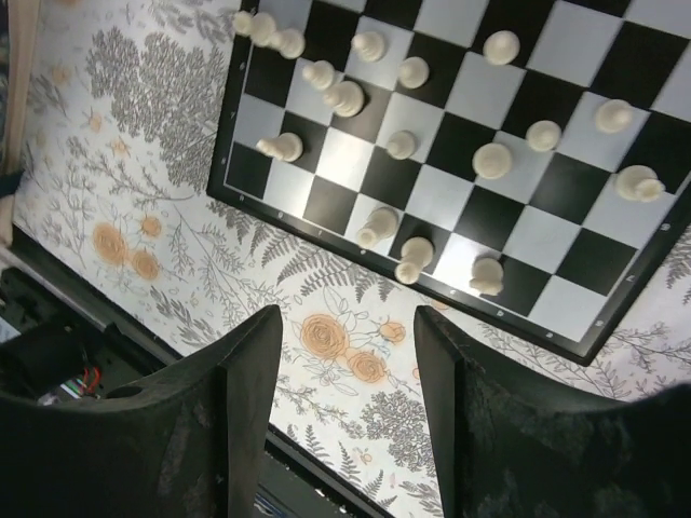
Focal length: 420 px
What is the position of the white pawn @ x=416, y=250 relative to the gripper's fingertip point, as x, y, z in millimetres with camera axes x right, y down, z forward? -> [42, -27, 109]
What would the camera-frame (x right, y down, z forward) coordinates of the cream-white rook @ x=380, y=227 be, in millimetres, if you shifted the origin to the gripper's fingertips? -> [21, -42, 114]
